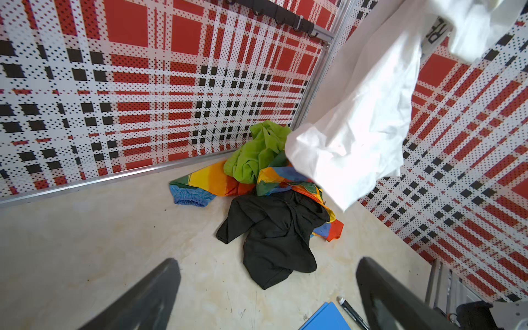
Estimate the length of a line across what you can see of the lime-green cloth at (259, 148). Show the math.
Real size ≈ 21.6 cm
Edge pixels: (237, 180), (277, 124)
Apparent size = √((277 − 237)² + (180 − 124)²) = 69 px
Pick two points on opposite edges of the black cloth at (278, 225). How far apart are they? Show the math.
Real size ≈ 23.8 cm
Edge pixels: (252, 278), (295, 191)
Apparent size = √((295 − 252)² + (278 − 191)²) = 97 px
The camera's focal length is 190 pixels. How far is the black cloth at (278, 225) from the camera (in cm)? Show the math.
Depth = focal length × real size / apparent size = 190 × 23.8 / 97 = 46.6 cm
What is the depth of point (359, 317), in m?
0.417
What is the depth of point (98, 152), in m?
0.476
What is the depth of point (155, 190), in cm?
49.9
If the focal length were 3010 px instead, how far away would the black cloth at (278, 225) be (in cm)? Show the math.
Depth = focal length × real size / apparent size = 3010 × 23.8 / 97 = 738.5 cm
